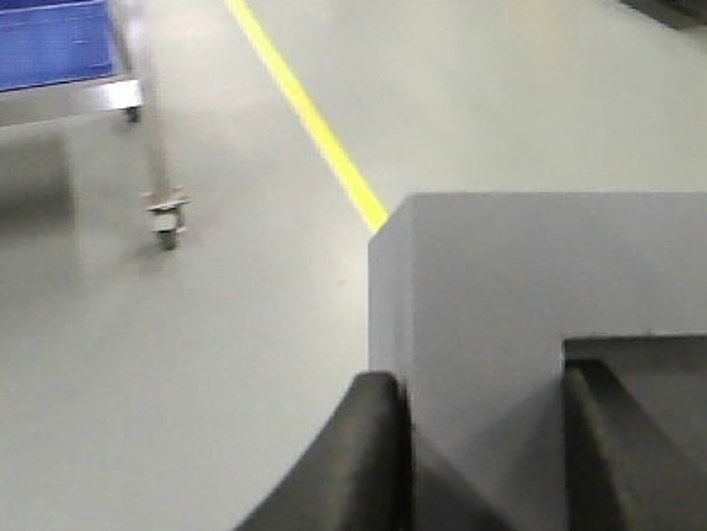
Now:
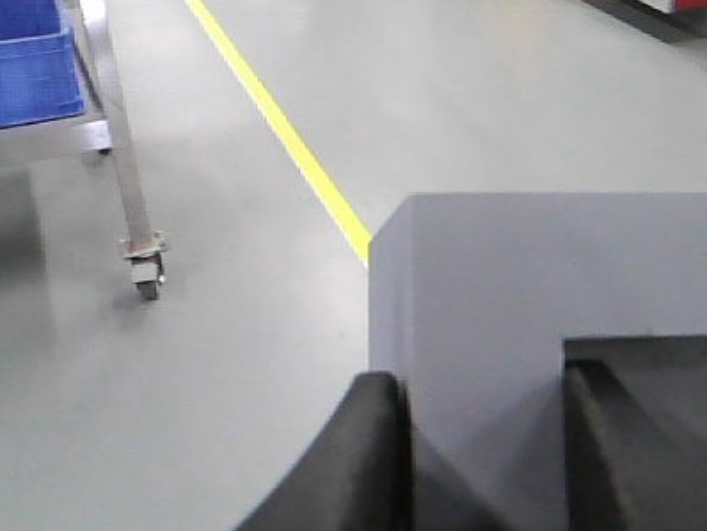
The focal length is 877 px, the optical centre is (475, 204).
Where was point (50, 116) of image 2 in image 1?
[83, 76]
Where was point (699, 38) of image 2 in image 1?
[703, 24]
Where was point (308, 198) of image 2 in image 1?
[320, 163]
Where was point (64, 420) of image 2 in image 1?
[89, 346]
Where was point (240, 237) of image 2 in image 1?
[255, 196]
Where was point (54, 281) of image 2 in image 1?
[81, 229]
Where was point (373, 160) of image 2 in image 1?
[384, 132]
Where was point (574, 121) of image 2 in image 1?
[577, 100]
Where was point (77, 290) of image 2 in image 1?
[105, 238]
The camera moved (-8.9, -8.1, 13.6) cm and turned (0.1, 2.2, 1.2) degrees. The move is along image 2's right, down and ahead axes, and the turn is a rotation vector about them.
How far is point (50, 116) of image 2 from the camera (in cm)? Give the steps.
In image 1: (83, 76)
Lens distortion: small
With the camera's turn undone = (83, 76) rotated by (-0.1, -2.2, -1.2) degrees = (39, 84)
Disparity in y = 84 − 116 = -32 px
Pixels from centre = 84 − 204 = -120 px
Depth = (focal length × move down − pixels from centre × move ahead) / disparity = (877 × (-8.1) − (-120) × 13.6) / (-32) = (-7103.7 − (-1632)) / (-32) = -5471.7 / (-32) = 171.0 cm
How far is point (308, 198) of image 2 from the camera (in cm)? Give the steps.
In image 1: (320, 163)
Lens distortion: small
With the camera's turn undone = (320, 163) rotated by (-0.1, -2.2, -1.2) degrees = (284, 168)
Disparity in y = 168 − 198 = -30 px
Pixels from centre = 168 − 204 = -36 px
Depth = (focal length × move down − pixels from centre × move ahead) / disparity = (877 × (-8.1) − (-36) × 13.6) / (-30) = (-7103.7 − (-489.6)) / (-30) = -6614.1 / (-30) = 220.5 cm
